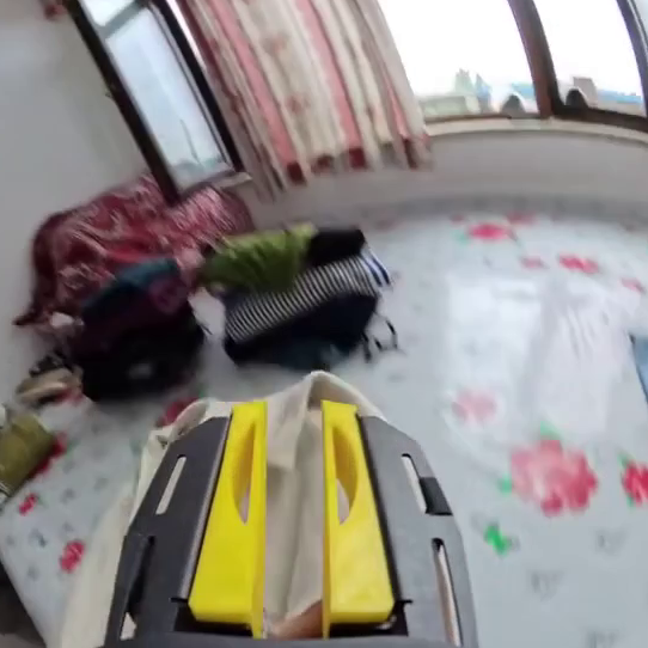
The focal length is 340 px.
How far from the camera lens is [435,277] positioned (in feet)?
4.18

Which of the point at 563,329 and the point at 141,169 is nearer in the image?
the point at 563,329

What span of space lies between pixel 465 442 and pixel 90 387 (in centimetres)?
119.4

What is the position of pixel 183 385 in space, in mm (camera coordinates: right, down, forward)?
(-471, 194, 1050)

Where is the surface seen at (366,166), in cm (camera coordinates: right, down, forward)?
(27.7, -96.5, 200.8)

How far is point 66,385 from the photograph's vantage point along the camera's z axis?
1.23 meters

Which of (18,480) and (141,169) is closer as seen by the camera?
(18,480)

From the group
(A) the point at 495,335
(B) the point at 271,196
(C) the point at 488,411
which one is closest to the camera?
(C) the point at 488,411

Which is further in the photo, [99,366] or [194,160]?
[194,160]

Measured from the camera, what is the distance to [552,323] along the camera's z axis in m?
0.90

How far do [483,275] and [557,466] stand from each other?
0.84m

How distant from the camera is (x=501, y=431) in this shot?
24.74 inches

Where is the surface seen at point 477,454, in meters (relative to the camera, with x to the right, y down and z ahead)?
(0.308, 0.235, 0.592)

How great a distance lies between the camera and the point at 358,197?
2115 millimetres

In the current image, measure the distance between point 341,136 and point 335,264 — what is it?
1375 millimetres

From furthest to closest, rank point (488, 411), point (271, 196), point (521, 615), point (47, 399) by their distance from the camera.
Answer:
1. point (271, 196)
2. point (47, 399)
3. point (488, 411)
4. point (521, 615)

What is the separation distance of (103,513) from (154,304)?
1.971ft

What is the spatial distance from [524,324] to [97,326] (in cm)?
129.6

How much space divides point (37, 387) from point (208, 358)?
99.4 centimetres

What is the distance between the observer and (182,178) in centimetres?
207.4

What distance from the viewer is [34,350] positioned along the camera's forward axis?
1.57 m

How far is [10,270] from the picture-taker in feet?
4.76

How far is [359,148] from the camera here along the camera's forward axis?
1.96 metres
